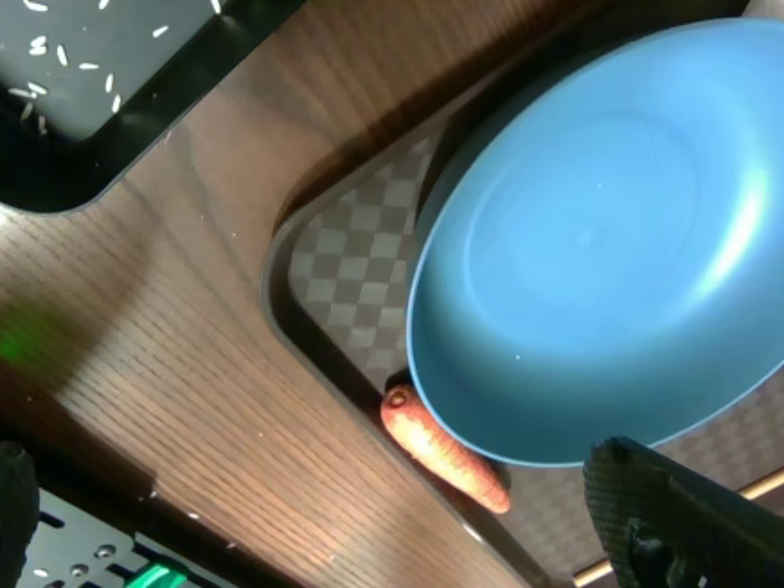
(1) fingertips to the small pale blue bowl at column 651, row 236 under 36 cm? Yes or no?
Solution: yes
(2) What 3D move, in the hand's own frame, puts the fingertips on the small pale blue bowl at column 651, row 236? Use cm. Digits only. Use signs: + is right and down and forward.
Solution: [16.3, 3.5, 18.1]
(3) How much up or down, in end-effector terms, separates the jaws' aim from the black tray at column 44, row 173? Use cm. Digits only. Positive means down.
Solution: -1.3
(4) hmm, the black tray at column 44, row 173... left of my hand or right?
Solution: left
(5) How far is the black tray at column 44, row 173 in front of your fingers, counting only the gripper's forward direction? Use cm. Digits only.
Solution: 12.1
